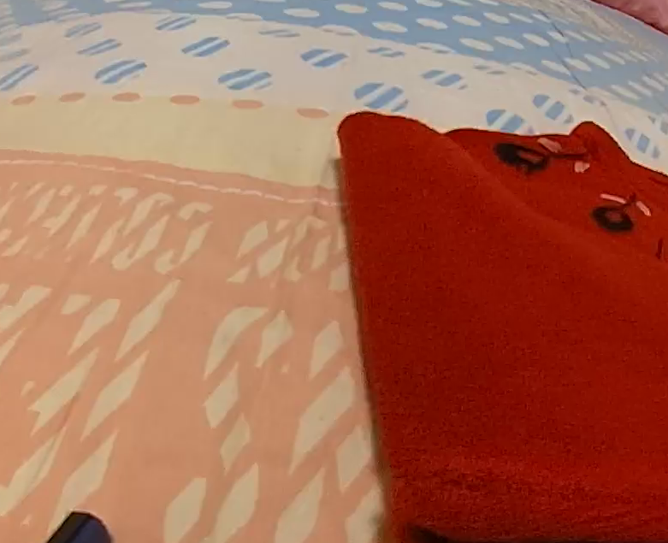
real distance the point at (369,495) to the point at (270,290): 7.0 cm.
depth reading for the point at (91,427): 11.6 cm.
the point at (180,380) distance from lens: 13.0 cm.
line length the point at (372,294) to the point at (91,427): 8.2 cm.
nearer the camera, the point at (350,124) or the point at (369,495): The point at (369,495).
